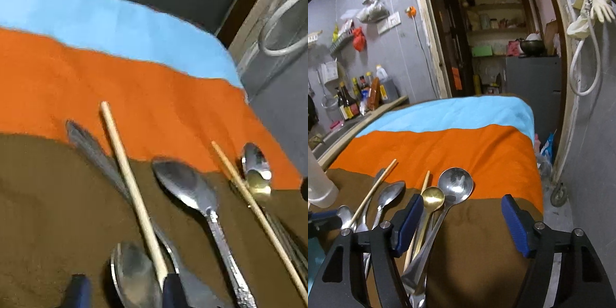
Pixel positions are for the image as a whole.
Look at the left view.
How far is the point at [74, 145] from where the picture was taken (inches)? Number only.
7.4
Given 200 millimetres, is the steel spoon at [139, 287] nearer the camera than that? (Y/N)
Y
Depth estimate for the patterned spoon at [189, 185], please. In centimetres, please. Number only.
19.3
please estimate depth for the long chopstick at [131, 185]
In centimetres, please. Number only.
17.7
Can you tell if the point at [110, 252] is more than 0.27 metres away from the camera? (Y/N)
N
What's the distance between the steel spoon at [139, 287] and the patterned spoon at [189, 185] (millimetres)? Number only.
80
